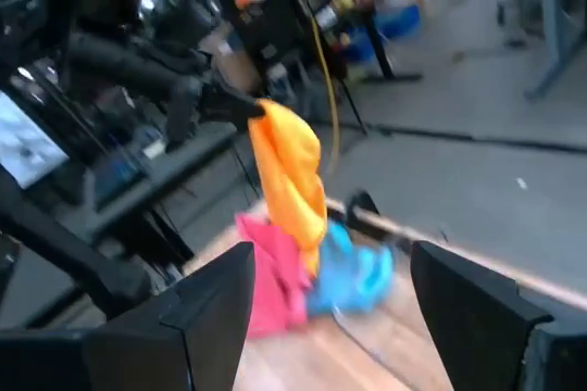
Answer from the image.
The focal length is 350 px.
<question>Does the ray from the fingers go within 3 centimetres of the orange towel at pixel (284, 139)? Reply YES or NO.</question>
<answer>NO</answer>
